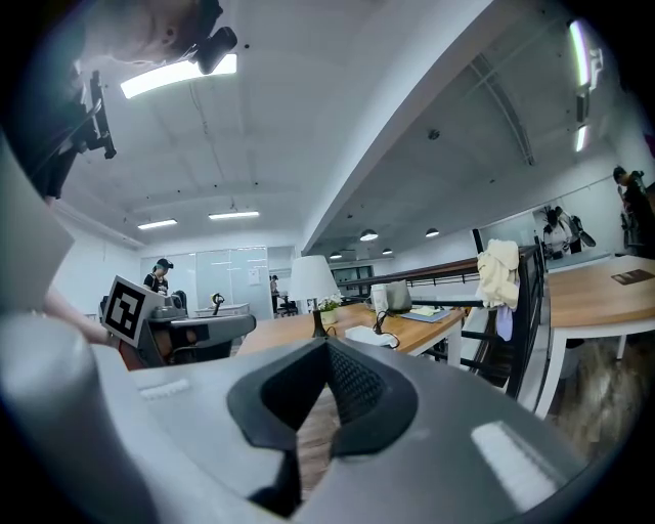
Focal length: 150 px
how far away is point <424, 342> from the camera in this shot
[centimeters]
About 45.3 centimeters.
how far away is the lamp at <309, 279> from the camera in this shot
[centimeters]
About 56.7 centimeters.
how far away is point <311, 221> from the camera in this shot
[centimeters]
About 339.2 centimeters.
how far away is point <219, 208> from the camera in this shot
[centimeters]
About 389.0 centimeters.
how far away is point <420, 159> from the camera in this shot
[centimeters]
About 251.6 centimeters.
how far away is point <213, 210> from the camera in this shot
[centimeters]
About 389.1 centimeters.
